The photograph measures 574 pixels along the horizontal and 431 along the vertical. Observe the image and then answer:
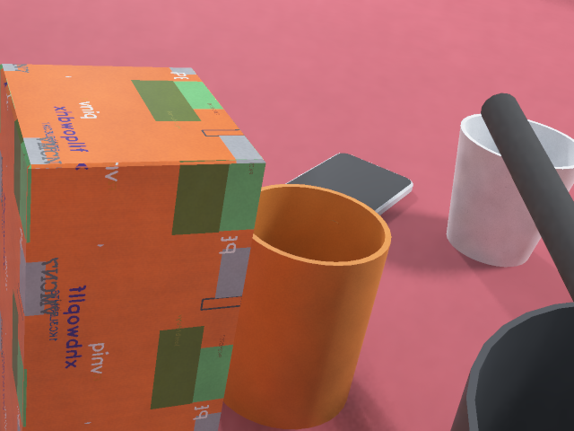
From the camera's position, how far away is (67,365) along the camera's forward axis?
23.4cm

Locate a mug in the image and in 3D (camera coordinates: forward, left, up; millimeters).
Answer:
(304, 305), at (375, -8, -42)

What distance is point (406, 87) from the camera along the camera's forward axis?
0.91m

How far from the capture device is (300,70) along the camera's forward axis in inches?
35.47

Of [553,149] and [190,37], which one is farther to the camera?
[190,37]

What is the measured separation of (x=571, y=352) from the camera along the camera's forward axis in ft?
1.18

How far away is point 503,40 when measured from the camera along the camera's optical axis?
1.16 m

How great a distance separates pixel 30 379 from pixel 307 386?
0.19 metres

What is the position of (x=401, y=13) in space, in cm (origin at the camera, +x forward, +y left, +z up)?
(120.4, -16.9, 29.9)

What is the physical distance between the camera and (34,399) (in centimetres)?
23.6

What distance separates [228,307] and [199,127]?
5.6 cm

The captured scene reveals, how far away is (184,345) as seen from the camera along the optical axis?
0.813ft

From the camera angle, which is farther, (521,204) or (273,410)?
(521,204)

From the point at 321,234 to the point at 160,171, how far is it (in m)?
0.23

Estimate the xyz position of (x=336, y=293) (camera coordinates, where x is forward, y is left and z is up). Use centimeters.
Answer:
(37.4, -2.3, -3.6)

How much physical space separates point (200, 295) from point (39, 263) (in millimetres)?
49

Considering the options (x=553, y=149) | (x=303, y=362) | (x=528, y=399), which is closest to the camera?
(x=528, y=399)

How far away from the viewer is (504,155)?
450mm

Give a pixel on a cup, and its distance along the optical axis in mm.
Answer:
(494, 197), 565 mm
